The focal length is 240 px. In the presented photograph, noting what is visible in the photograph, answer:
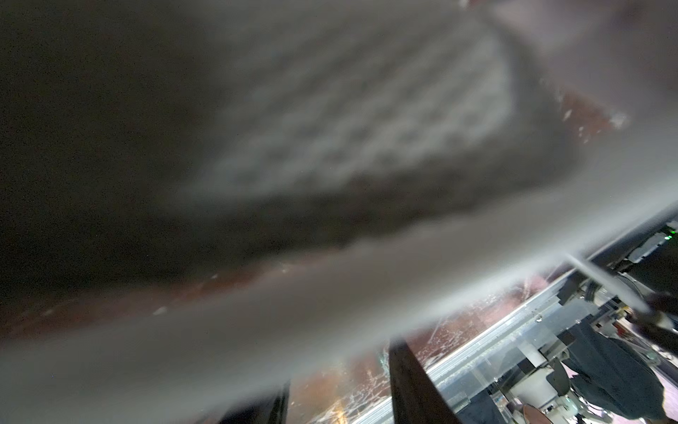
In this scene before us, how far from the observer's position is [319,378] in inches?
5.24

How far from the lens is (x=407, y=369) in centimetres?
7.7

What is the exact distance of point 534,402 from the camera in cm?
75.8

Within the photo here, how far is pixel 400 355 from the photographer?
0.082 meters

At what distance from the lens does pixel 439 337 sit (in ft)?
0.613

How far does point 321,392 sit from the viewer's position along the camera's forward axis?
0.145 metres

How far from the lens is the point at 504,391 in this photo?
2.620 feet

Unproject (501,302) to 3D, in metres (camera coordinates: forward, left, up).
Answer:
(0.202, -0.139, -0.072)

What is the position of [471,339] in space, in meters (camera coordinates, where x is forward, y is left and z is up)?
(0.235, -0.132, -0.119)

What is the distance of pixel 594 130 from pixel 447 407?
0.114 metres

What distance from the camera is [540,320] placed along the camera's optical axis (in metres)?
0.323

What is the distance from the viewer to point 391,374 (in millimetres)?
83

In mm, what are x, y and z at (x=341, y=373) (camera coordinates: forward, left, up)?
(142, -2, -91)
